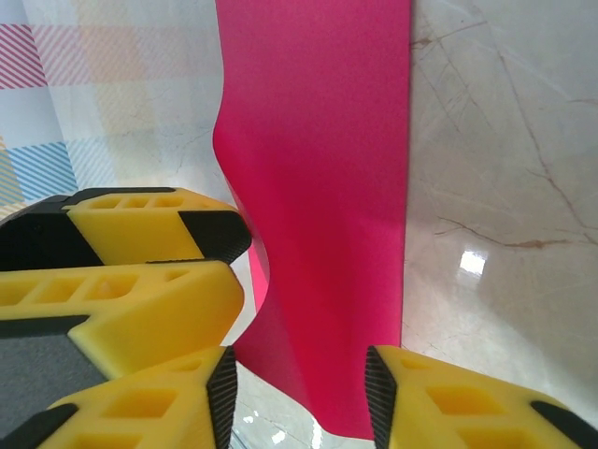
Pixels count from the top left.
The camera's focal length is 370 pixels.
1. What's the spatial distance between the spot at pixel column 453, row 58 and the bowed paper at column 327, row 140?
4.8 cm
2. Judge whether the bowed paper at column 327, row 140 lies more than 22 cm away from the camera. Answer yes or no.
no
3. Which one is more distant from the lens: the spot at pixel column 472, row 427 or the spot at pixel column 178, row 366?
the spot at pixel column 178, row 366
